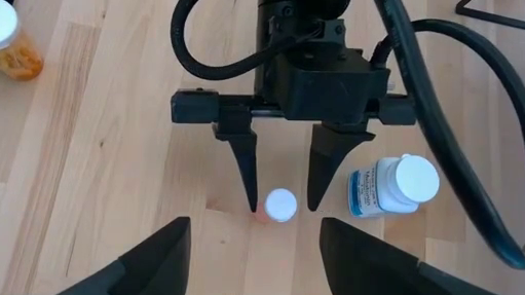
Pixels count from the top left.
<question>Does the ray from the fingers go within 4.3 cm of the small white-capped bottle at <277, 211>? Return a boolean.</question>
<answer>False</answer>
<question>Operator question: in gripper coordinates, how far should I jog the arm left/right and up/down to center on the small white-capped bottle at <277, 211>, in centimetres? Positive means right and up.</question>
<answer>3.7, -6.6</answer>
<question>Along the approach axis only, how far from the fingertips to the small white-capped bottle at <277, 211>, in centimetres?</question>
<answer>15.0</answer>
